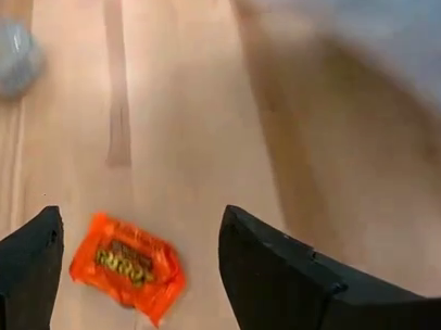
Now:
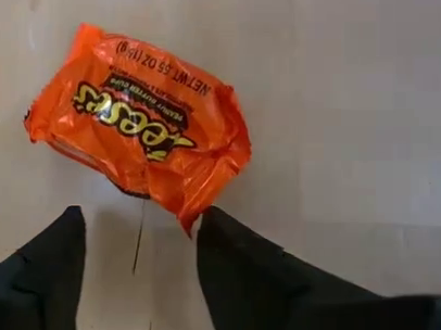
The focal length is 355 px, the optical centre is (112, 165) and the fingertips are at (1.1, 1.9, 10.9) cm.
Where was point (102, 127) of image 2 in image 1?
[108, 274]
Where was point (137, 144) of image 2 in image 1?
[128, 279]
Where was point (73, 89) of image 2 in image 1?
[93, 251]
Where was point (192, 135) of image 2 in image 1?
[155, 272]
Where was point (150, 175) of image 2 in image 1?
[135, 296]
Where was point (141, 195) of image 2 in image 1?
[131, 307]
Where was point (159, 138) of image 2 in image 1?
[139, 274]
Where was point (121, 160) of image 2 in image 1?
[120, 288]
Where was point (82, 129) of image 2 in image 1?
[98, 273]
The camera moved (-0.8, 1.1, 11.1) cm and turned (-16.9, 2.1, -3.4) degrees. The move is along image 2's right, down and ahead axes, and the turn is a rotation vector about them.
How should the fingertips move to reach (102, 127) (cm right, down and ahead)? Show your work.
Match in image 1: (108, 274)
Lens distortion: small
Without the rotation = (108, 274) rotated by (16.9, -2.1, 3.4) degrees = (92, 165)
Shift in y = 165 - 127 = 38 px
Pixels from centre = 165 - 165 = 0 px
Depth = (focal length * move down - pixels from centre * move ahead) / shift = (355 * 1.1 - 0 * 11.1) / 38 = (390.5 - 0) / 38 = 390.5 / 38 = 10.3 cm
Right of the camera = (x - centre x) * depth / focal length = (102 - 112) * 10.3 / 355 = -0.3 cm
Down from the camera = (y - centre y) * depth / focal length = (127 - 165) * 10.3 / 355 = -1.1 cm
From the fingertips = (right, down, depth) - fingertips = (-0.3, -1.1, 10.3) - (1.1, 1.9, 10.9) = (-1.4, -3.0, -0.6) cm
Would the fingertips close on that exact spot? no
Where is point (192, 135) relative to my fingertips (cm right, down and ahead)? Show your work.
Match in image 1: (155, 272)
Lens distortion: small
Without the rotation = (155, 272) rotated by (16.9, -2.1, 3.4) degrees = (137, 166)
Shift in x = 137 - 192 = -55 px
Pixels from centre = 137 - 112 = 25 px
Depth = (focal length * move right - pixels from centre * move ahead) / shift = (355 * (-0.8) - 25 * 11.1) / (-55) = (-284 - 277.5) / (-55) = -561.5 / (-55) = 10.2 cm
Right of the camera = (x - centre x) * depth / focal length = (192 - 112) * 10.2 / 355 = 2.3 cm
Down from the camera = (y - centre y) * depth / focal length = (135 - 165) * 10.2 / 355 = -0.9 cm
From the fingertips = (right, down, depth) - fingertips = (2.3, -0.9, 10.2) - (1.1, 1.9, 10.9) = (1.2, -2.8, -0.7) cm
Would the fingertips close on that exact spot? no
